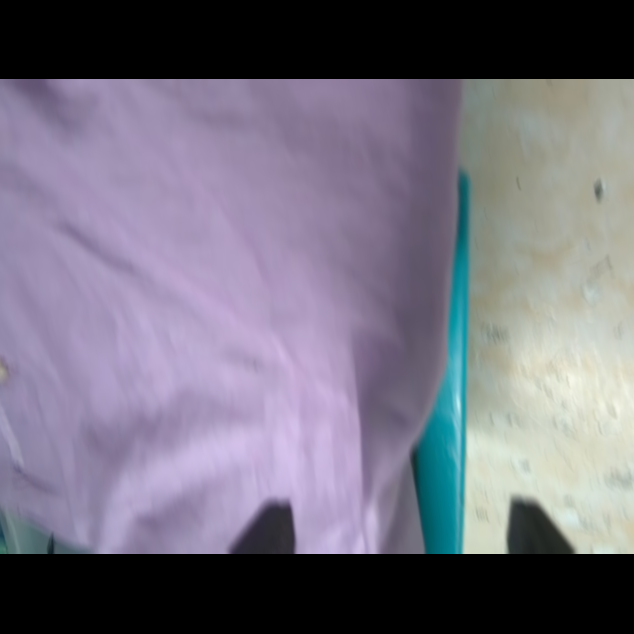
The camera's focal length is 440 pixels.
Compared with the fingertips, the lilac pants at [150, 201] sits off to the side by 6.3 centimeters to the left.
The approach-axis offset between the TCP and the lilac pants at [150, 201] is 5.0 centimeters.
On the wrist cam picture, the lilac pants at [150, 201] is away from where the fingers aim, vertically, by 5.3 centimeters up.
